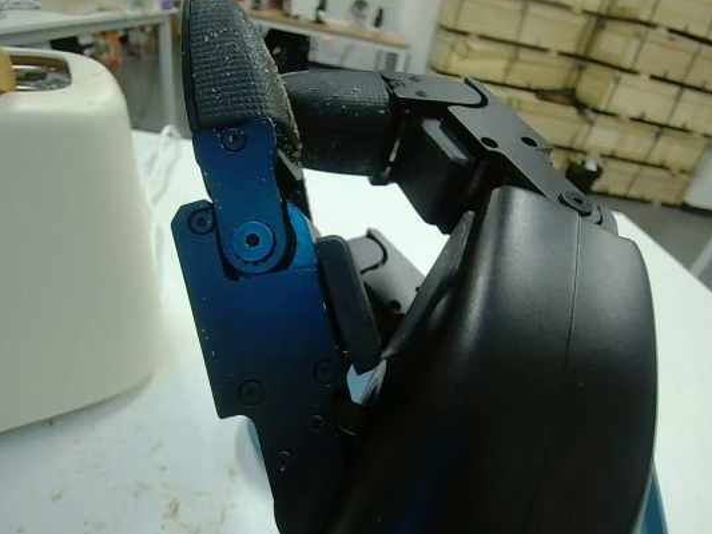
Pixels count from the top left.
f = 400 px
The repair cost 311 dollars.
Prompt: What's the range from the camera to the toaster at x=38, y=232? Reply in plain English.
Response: The toaster at x=38, y=232 has a depth from the camera of 0.168 metres.

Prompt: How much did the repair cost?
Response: 311 dollars

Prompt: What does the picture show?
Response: A black robotic hand with jointed fingers is over a white table beside a cream-coloured toaster, with stacked wooden crates in the background.

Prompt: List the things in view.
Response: A black robotic hand, a cream toaster, a white table, something blue beneath the hand, stacked wooden crates and other tables are in view.

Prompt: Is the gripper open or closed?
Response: Its fingers are curled in with the tips close together, so it looks mostly closed.

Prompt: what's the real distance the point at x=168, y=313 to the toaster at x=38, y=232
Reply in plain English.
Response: The vector from the point at x=168, y=313 to the toaster at x=38, y=232 has a length of 0.123 metres.

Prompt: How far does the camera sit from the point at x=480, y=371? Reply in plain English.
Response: From where the picture was taken, the point at x=480, y=371 is about 0.054 metres away.

